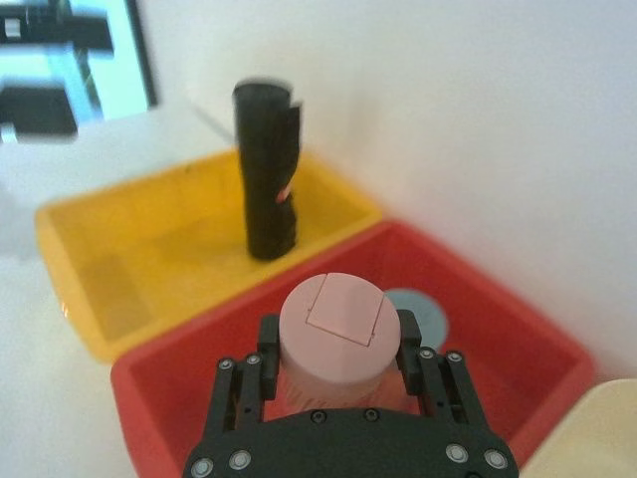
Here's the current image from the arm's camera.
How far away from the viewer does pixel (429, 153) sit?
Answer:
336 millimetres
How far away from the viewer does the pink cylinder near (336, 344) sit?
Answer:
145 millimetres
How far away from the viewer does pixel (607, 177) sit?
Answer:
225 millimetres
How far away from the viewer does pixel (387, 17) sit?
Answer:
320 millimetres
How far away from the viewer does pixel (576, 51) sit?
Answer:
215 millimetres
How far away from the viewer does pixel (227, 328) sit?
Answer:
259 millimetres
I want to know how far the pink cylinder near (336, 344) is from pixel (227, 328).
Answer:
133 millimetres
